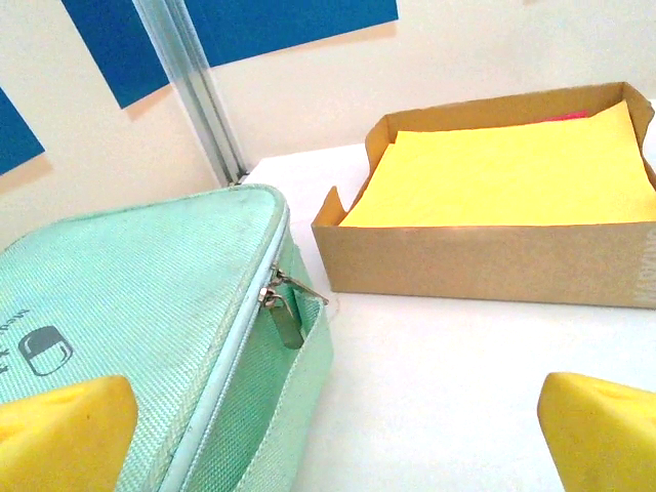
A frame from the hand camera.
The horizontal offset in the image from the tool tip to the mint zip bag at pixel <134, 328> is 9 cm left.
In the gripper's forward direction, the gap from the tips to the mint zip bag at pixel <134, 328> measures 7 cm.
